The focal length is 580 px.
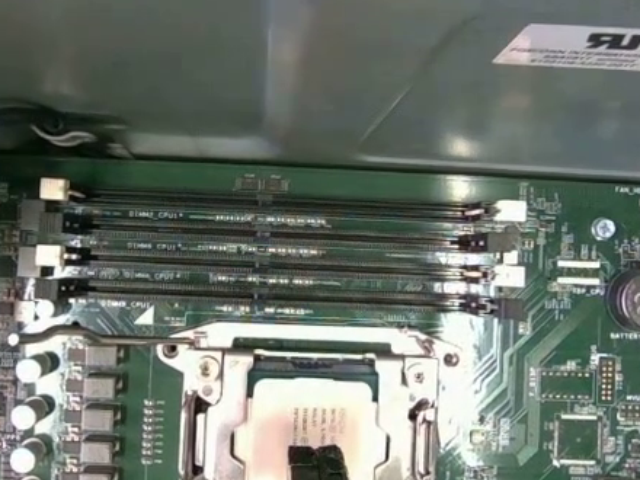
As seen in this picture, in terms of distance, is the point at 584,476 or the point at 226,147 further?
the point at 584,476

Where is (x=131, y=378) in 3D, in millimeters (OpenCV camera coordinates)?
(-62, 46, 187)

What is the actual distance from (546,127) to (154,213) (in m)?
0.119

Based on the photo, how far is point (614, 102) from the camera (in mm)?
124

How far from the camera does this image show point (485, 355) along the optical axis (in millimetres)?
200

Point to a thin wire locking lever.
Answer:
[122, 336]

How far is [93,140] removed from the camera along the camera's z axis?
17.5cm

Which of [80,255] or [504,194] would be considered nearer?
[80,255]

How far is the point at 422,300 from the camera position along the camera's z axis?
19.7cm

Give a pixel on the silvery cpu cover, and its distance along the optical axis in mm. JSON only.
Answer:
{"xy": [204, 437], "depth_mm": 182}

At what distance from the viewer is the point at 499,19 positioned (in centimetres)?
8.5

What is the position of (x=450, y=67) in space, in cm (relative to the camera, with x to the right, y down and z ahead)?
(2.3, -3.1, 10.7)

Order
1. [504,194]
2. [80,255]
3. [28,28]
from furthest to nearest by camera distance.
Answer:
[504,194], [80,255], [28,28]

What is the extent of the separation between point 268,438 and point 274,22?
135 millimetres

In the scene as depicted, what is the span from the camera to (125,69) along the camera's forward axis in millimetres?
119

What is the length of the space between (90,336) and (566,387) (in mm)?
162

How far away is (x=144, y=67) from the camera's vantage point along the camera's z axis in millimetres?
118

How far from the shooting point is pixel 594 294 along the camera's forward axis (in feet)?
0.675

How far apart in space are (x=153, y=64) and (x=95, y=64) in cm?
1.3
